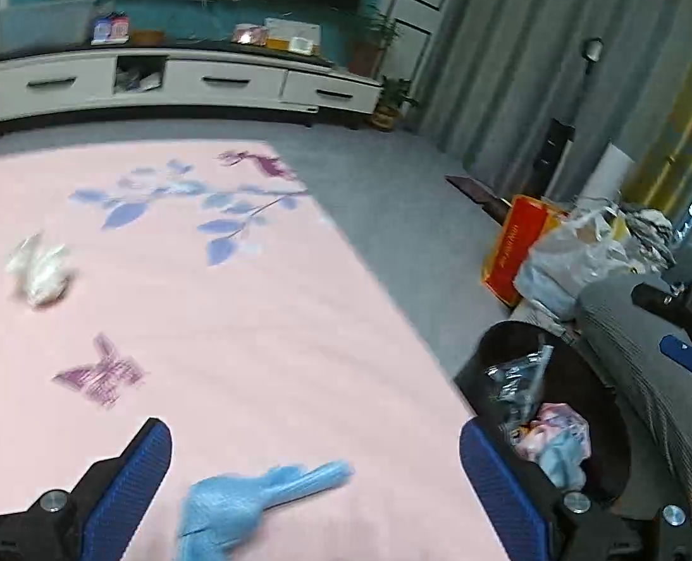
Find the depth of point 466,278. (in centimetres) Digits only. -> 130.1
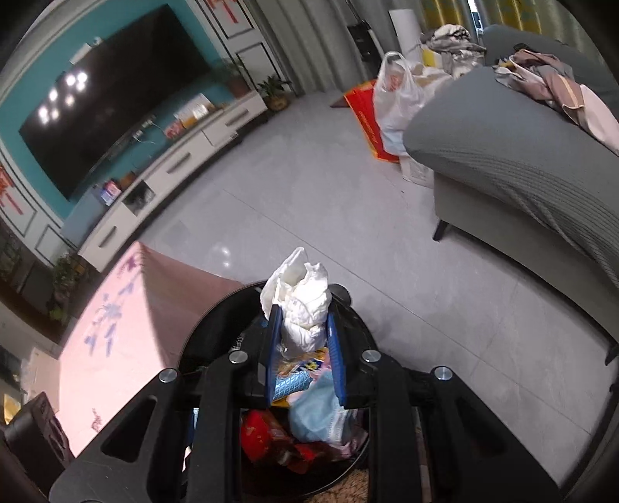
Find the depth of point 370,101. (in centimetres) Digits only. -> 75.7
